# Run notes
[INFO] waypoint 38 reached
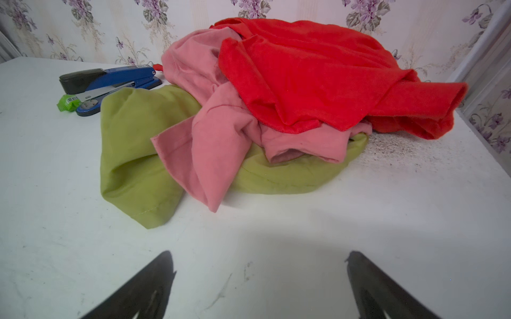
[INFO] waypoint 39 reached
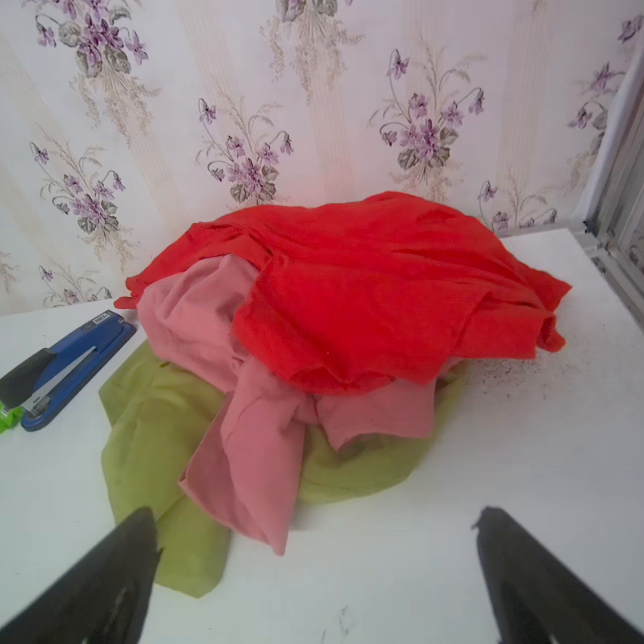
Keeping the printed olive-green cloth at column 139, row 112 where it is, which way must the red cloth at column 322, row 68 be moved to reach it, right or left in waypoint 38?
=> Left.
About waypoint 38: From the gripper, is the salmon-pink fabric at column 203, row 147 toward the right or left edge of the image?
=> Left.
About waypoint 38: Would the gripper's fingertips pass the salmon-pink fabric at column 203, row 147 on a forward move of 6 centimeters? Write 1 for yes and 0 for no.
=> 0
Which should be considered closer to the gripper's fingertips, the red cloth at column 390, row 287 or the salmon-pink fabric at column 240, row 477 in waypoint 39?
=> The salmon-pink fabric.
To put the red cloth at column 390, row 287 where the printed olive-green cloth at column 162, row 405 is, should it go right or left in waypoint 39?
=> Left.
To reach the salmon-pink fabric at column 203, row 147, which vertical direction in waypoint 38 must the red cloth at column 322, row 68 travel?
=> Down.
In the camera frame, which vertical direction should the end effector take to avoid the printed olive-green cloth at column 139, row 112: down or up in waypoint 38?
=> Down.
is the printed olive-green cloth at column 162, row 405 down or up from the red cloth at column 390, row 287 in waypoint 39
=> Down.
